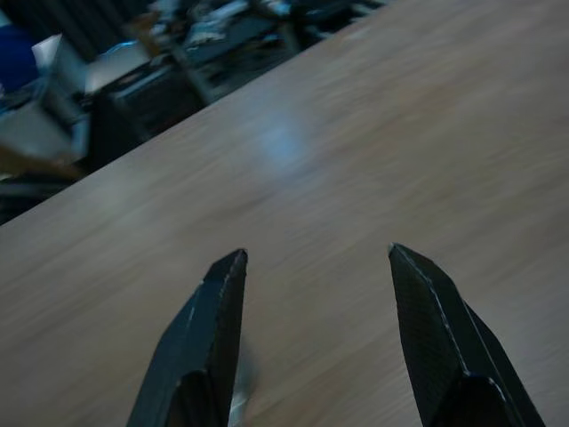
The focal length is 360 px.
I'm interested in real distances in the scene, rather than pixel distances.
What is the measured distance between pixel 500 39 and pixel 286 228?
0.295 m

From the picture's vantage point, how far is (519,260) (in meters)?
0.196

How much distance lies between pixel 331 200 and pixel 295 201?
0.030 meters

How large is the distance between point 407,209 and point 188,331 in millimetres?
204

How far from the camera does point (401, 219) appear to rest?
0.243 metres

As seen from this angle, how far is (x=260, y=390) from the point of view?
192mm

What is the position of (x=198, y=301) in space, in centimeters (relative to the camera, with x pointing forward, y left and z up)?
(7.8, 2.0, -1.9)

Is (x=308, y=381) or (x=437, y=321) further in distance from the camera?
(x=308, y=381)

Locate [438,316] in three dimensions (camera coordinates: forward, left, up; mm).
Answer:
(75, -31, -21)

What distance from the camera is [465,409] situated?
0.222 ft

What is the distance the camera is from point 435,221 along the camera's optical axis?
231mm

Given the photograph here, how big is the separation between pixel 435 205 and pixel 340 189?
2.91 inches

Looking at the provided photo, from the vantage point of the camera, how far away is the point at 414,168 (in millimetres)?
271

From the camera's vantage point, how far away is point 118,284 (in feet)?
0.984

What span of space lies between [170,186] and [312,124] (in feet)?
0.521

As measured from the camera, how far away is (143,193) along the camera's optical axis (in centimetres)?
37.9

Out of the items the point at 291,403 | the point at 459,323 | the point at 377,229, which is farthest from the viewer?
the point at 377,229

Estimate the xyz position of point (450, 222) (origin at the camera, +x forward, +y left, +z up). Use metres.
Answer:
(0.227, -0.100, -0.006)

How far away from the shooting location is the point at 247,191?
1.059ft

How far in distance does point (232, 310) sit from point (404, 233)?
172 millimetres

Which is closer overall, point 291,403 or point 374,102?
point 291,403

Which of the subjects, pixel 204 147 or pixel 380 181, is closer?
pixel 380 181

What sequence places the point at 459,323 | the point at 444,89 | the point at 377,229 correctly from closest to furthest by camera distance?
the point at 459,323
the point at 377,229
the point at 444,89
